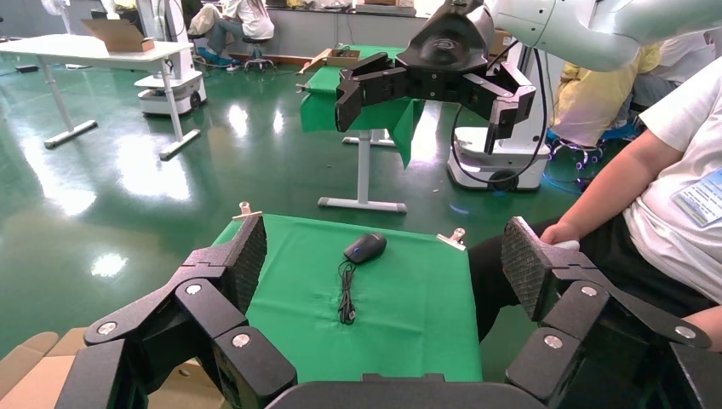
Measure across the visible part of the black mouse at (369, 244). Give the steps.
Actual size ~ 9.3 cm
Edge pixels: (351, 261), (381, 235)
Size in pixels = sqrt((381 - 351)**2 + (261 - 235)**2) = 40 px
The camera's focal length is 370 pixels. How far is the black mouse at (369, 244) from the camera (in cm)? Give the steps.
Depth = focal length * actual size / size in pixels = 370 * 9.3 / 40 = 86.0 cm
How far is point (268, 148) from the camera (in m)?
2.938
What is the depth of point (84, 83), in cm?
411.9
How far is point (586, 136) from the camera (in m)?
2.523
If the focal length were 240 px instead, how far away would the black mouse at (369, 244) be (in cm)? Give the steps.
Depth = focal length * actual size / size in pixels = 240 * 9.3 / 40 = 55.8 cm
